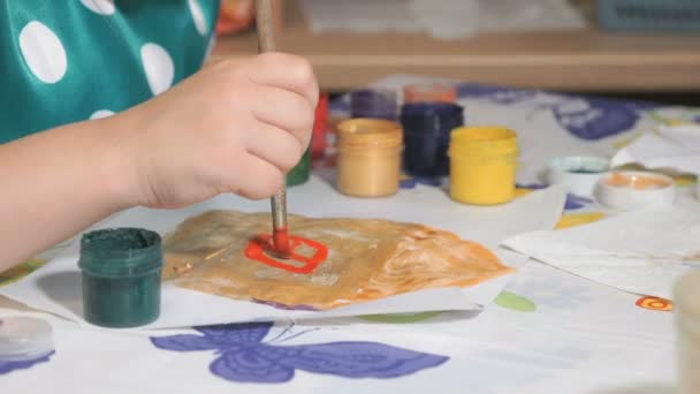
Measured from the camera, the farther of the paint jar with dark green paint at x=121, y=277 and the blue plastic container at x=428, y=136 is the blue plastic container.
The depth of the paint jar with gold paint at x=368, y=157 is 85.4 cm.
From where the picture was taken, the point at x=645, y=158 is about 89.7 cm away.
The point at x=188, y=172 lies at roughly 68.3 cm from the camera.
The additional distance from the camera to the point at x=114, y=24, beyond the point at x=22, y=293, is 16.1 cm.
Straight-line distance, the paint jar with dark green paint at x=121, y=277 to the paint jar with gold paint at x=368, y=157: 21.6 cm.
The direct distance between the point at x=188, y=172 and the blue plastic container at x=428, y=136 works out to 23.9 cm.
